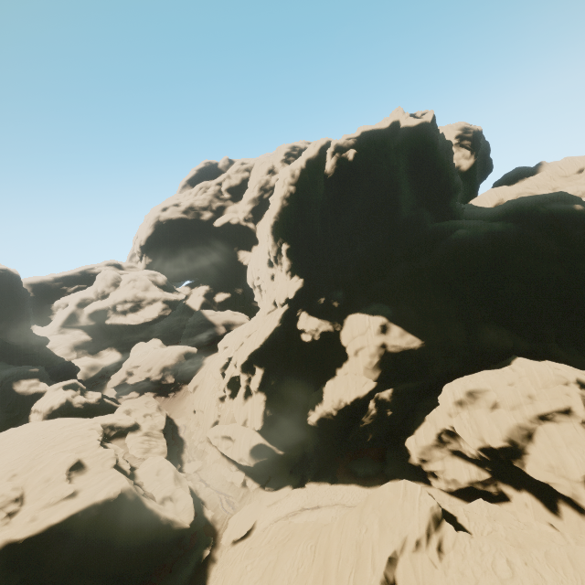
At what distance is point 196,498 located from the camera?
37.0m

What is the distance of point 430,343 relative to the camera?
36.3 metres

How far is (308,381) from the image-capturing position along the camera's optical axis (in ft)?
132

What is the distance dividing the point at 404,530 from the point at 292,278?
33800mm

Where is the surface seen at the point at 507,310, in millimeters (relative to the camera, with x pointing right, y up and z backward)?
(27966, -2316, -38000)

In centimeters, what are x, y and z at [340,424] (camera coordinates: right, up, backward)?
(603, -1659, -3675)

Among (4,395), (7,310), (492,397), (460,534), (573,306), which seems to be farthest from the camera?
(7,310)

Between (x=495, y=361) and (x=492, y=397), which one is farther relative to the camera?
(x=495, y=361)

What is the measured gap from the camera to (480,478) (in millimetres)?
28078

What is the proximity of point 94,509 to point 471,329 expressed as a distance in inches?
1835

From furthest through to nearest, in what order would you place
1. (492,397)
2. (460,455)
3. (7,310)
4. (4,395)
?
(7,310) > (4,395) > (460,455) > (492,397)

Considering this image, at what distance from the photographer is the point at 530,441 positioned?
24500 mm

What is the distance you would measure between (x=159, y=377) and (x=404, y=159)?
64020mm

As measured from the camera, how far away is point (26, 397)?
4794cm

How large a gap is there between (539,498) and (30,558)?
42.9 m

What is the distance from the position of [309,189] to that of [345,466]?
3780 centimetres

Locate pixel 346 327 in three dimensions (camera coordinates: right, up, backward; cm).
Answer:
(736, -476, -3956)

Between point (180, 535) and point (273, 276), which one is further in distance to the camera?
point (273, 276)

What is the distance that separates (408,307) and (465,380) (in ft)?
39.4

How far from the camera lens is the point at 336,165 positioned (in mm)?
39000

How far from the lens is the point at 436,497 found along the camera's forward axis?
99.2 ft

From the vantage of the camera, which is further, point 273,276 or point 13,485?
point 273,276

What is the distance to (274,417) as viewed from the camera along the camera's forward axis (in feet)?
132
